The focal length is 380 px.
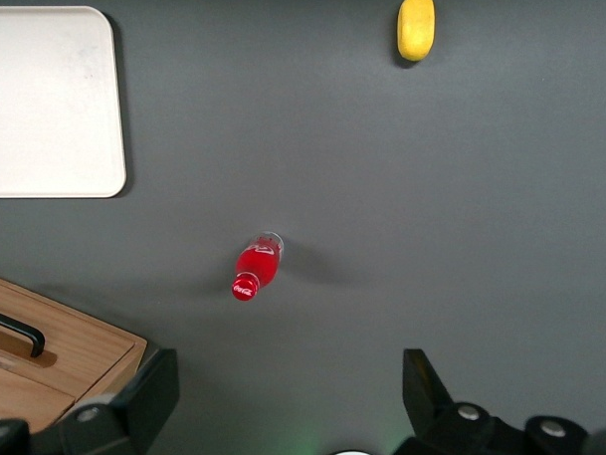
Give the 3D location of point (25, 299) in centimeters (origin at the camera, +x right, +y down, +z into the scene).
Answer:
(-43.8, 11.3, 60.8)

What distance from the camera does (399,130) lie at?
572 millimetres

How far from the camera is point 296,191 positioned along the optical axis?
23.34 inches

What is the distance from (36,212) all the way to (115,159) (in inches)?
6.20

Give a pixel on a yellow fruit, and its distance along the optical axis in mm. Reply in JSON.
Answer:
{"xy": [415, 25], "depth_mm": 496}

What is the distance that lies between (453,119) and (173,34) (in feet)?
1.41

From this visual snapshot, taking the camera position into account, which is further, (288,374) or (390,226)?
(288,374)

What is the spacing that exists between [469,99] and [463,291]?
0.986 feet

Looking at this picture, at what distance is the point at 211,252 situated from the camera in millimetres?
615

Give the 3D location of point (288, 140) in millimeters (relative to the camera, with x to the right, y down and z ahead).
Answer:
(-22, -130, 578)

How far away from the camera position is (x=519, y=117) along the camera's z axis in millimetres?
565

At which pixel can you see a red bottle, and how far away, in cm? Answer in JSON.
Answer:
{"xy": [257, 270], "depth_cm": 46.0}

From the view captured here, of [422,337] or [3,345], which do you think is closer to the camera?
[3,345]

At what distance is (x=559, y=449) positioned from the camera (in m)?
0.08

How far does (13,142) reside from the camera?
58.5 cm

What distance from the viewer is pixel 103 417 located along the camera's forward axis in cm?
9.7

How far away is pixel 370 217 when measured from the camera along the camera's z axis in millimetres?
598

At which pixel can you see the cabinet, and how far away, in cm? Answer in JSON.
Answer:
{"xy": [77, 350], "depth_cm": 55.6}

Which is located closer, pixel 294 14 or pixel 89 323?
pixel 294 14

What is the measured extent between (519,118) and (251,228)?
1.446 ft
